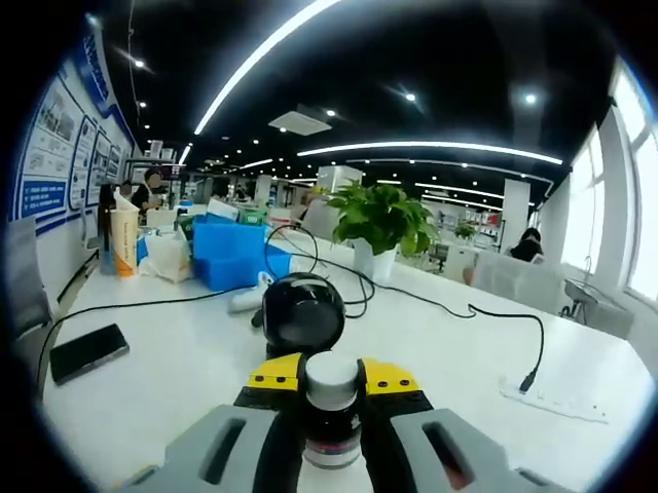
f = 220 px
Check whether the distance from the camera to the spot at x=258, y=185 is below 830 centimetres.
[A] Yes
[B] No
[A]
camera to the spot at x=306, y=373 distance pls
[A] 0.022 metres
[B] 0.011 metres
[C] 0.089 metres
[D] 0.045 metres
[C]
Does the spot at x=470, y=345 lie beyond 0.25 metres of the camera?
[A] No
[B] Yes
[B]
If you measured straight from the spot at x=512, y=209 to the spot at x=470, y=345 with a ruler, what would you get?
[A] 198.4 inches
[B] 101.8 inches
[A]
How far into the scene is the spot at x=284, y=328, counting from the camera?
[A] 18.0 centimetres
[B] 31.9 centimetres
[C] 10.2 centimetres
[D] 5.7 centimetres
[A]
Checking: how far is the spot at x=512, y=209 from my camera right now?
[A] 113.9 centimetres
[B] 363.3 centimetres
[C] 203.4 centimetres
[B]
